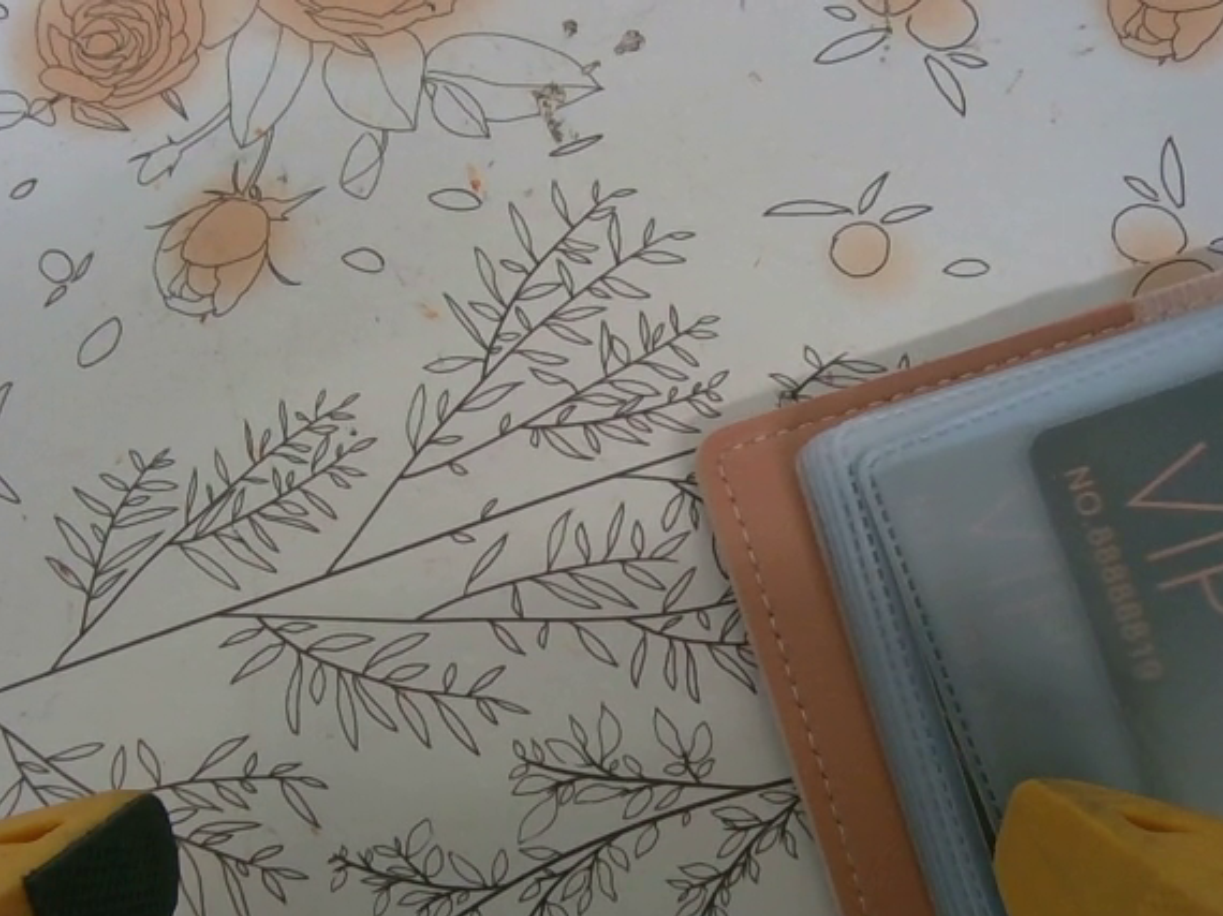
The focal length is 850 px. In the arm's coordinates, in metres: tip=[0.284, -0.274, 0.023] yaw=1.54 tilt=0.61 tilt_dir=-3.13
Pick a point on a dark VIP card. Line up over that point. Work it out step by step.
Dark VIP card: at (1148, 481)
Going straight down, the gripper lands at: (587, 804)
Gap right in the picture ≈ 0.066 m
Gap up in the picture ≈ 0.038 m
Picture right, in the arm's axes = (cos(yaw), sin(yaw)) = (cos(1.54), sin(1.54)) = (0.031, 1.000)
Picture up, in the arm's axes = (-sin(yaw), cos(yaw)) = (-1.000, 0.031)
Move = gap right × picture right + gap up × picture up = 0.066 × (0.031, 1.000) + 0.038 × (-1.000, 0.031) = (-0.036, 0.067) m
Goal = tip + move = (0.284, -0.274) + (-0.036, 0.067) = (0.248, -0.207) m
Length of the move = √((-0.036)² + 0.067²) = 0.076 m
Lined up before the move (within 0.02 m)? 0.076 ≥ 0.02, so no
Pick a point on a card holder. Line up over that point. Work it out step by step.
Card holder: at (769, 541)
Going straight down, the gripper lands at: (587, 804)
Gap right in the picture ≈ 0.025 m
Gap up in the picture ≈ 0.034 m
Picture right, in the arm's axes = (cos(yaw), sin(yaw)) = (cos(1.54), sin(1.54)) = (0.031, 1.000)
Picture up, in the arm's axes = (-sin(yaw), cos(yaw)) = (-1.000, 0.031)
Move = gap right × picture right + gap up × picture up = 0.025 × (0.031, 1.000) + 0.034 × (-1.000, 0.031) = (-0.033, 0.026) m
Goal = tip + move = (0.284, -0.274) + (-0.033, 0.026) = (0.251, -0.248) m
Length of the move = √((-0.033)² + 0.026²) = 0.042 m
Lined up before the move (within 0.02 m)? 0.042 ≥ 0.02, so no
